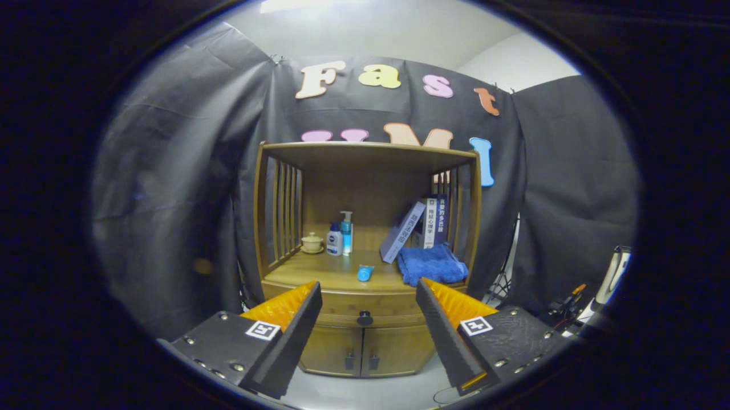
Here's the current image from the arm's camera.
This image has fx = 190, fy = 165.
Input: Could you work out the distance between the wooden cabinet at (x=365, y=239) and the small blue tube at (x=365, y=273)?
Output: 29.5 centimetres.
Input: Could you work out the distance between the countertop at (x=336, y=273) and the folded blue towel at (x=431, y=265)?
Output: 26.0 centimetres.
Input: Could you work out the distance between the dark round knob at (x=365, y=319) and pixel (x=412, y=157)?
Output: 49.1 centimetres.
